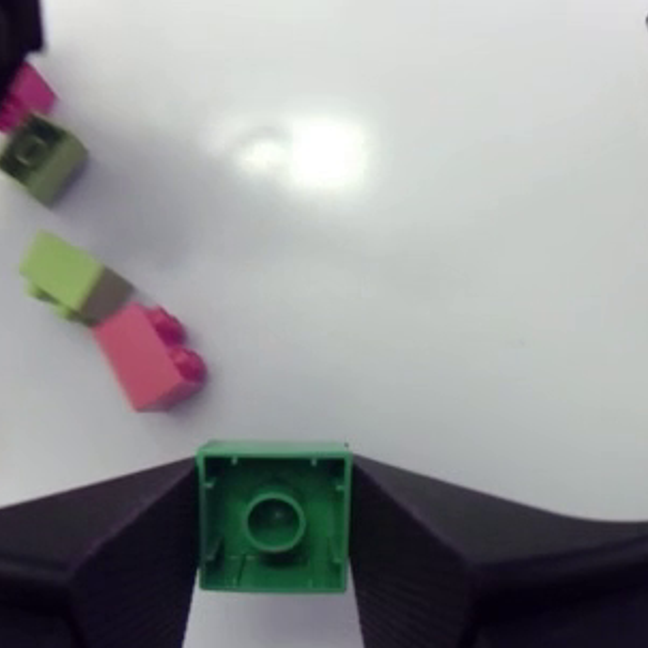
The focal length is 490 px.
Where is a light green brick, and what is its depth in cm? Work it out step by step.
Pixel: (63, 272)
Edges: (55, 308), (89, 255)
Size in the image = sqrt((89 - 55)^2 + (308 - 255)^2) = 63 px
Physical size: about 2.2 cm
Depth = focal length * physical size / size in the image = 490 * 2.2 / 63 = 17.1 cm
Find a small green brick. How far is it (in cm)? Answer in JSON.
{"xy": [41, 157], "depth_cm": 18.1}
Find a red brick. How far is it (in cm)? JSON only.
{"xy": [148, 360], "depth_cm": 15.1}
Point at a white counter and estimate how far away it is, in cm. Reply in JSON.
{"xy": [465, 311], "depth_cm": 17.6}
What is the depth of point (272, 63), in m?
0.20
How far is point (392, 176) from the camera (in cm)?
18.7
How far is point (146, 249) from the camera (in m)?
0.19
